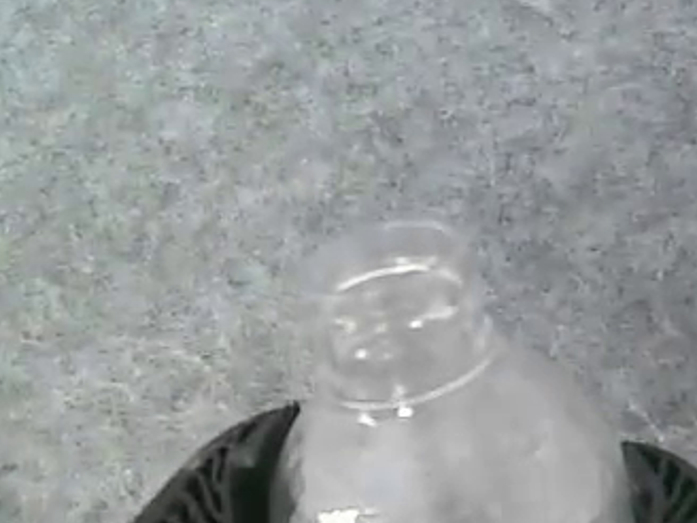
What's the camera depth reading for the point at [364, 132]? A rough figure will do.
Answer: 284 mm.
What's the camera depth reading for the point at [547, 62]? A rough figure will do.
Answer: 278 mm.
What's the camera depth reading for the point at [417, 113]? A rough figure will do.
Answer: 282 mm.
What's the camera depth reading for the point at [402, 115]? A rough figure will do.
Answer: 283 mm.
What's the camera depth reading for the point at [358, 7]? A rough figure will do.
Answer: 300 mm.
What's the camera depth reading for the point at [200, 317]? A rough figure will do.
Answer: 273 mm.
How far away does the point at [576, 149] sit from the point where this was shot? A rough figure will do.
Answer: 266 mm.
